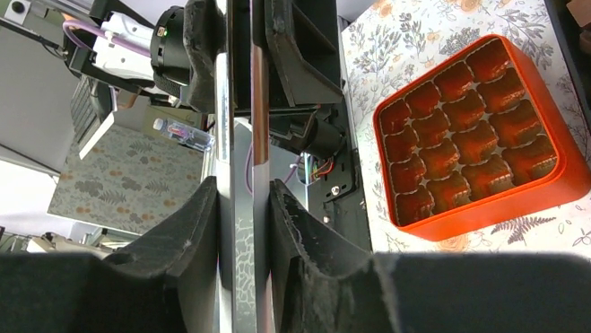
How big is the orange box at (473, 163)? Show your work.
Physical span ≈ 19.2 cm
Endpoints: (427, 72), (503, 221)
Span in pixels = √((503 − 427)² + (221 − 72)²) = 167 px
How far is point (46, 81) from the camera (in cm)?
231.5
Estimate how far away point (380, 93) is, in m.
0.62
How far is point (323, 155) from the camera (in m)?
0.65
